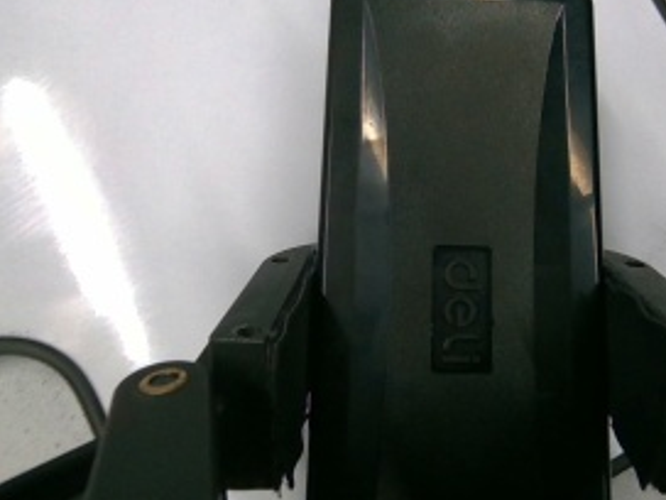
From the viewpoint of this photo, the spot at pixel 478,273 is 7.6 centimeters away.
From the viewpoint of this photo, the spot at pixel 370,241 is 7.9 centimeters away.
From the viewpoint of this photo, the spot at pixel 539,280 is 7.6 centimeters away.
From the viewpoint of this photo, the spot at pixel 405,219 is 7.9 centimeters away.
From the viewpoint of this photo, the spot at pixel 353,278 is 7.8 centimeters away.
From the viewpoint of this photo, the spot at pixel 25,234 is 12.2 centimeters away.
